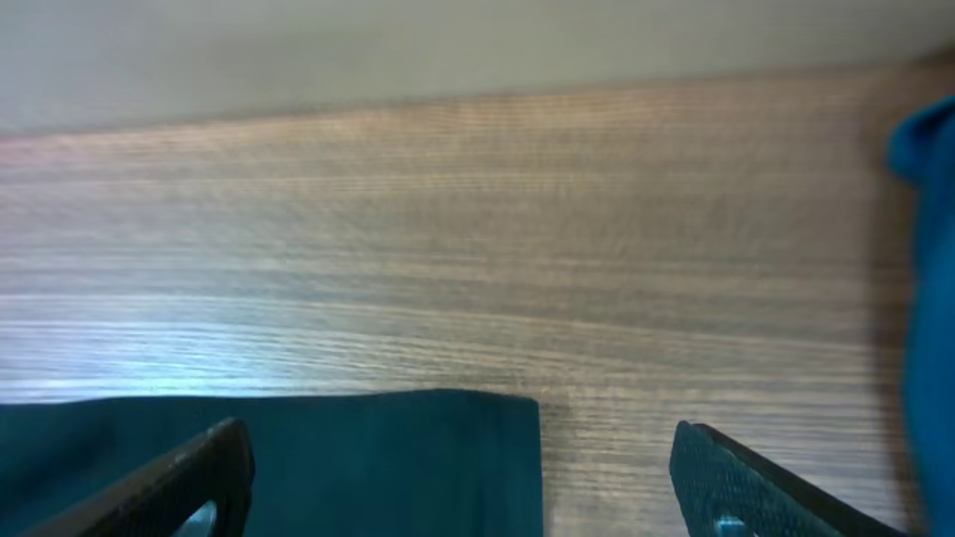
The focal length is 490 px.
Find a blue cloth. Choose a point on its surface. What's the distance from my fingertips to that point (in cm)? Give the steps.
Where the fingertips would meet: at (471, 444), depth ≈ 9.5 cm
Blue cloth: at (922, 139), depth ≈ 19.0 cm
Forward = object depth - fingertip depth = 19.0 - 9.5 = 9.5 cm
Right of the fingertips ≈ 17.9 cm
Down from the fingertips ≈ -8.6 cm
Total distance = sqrt(forward^2 + right^2 + down^2) = sqrt(9.5^2 + 17.9^2 + (-8.6)^2) = 22.0 cm
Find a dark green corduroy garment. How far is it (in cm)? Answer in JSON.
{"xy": [412, 463], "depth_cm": 18.2}
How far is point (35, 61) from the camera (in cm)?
22.4
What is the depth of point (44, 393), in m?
0.212
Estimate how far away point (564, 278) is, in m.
0.202
